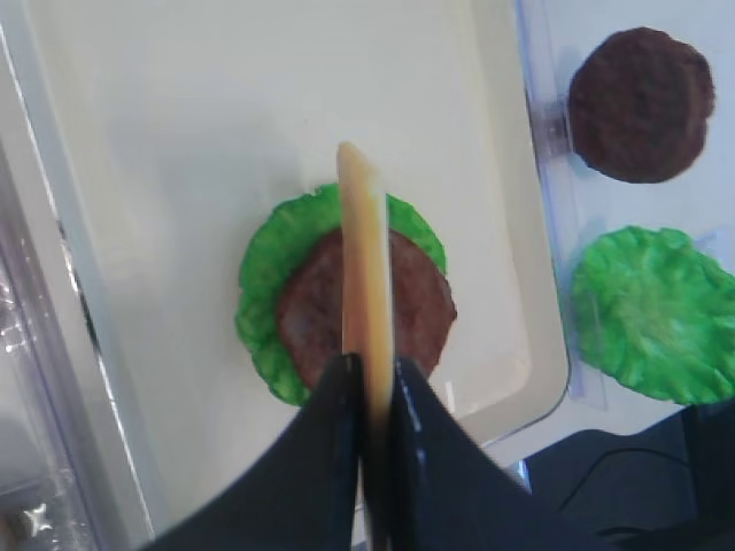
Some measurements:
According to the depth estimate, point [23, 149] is 24.5 cm from the camera.
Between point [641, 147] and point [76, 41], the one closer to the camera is point [76, 41].
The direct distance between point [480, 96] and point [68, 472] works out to 29.1 cm.
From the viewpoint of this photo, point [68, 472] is 25.8 cm away.
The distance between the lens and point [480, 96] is 33.7 cm.
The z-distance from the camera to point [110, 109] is 26.2 cm.
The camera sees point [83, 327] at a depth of 25.7 cm.
